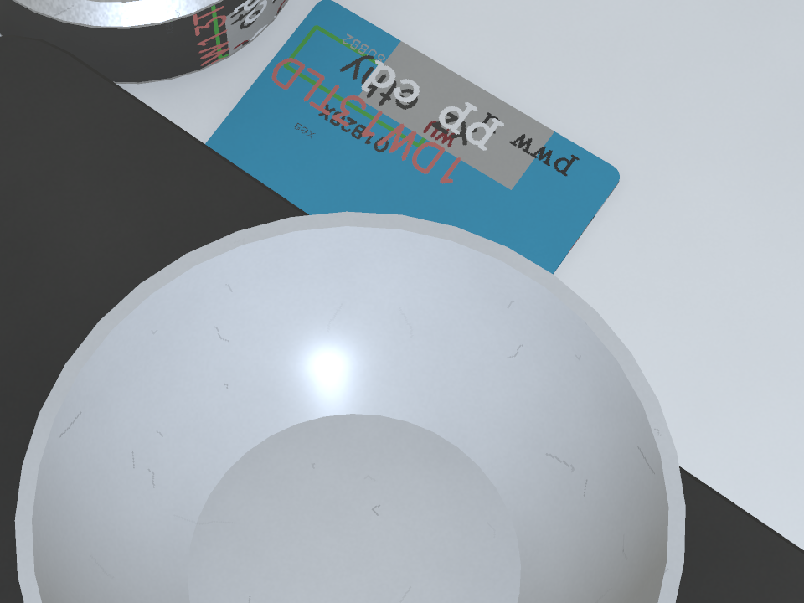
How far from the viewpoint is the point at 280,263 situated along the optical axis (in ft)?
1.61

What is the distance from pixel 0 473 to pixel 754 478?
6.86 inches

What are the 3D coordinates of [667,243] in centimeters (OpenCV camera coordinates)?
(6.2, -1.3, 60.6)

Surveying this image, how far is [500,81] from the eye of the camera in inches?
24.54

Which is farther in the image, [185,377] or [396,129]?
[396,129]

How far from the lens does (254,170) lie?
2.011 feet

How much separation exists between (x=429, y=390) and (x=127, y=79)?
0.496 feet

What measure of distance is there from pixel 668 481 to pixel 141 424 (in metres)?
0.10

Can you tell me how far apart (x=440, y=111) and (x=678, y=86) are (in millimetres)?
57

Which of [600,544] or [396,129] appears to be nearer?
[600,544]

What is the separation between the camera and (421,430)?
503 mm

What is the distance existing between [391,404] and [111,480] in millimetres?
57

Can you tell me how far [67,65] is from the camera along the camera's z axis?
1.774ft

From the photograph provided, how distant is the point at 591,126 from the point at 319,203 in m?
0.07

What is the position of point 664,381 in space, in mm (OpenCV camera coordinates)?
(59, 18, 592)

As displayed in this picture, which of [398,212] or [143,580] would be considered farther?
[398,212]

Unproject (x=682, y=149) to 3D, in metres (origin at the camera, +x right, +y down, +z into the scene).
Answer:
(0.066, -0.036, 0.616)

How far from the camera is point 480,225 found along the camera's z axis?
1.991 feet

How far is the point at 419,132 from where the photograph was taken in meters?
0.62

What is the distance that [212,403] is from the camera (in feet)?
1.63

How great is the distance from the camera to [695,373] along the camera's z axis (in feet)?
1.94
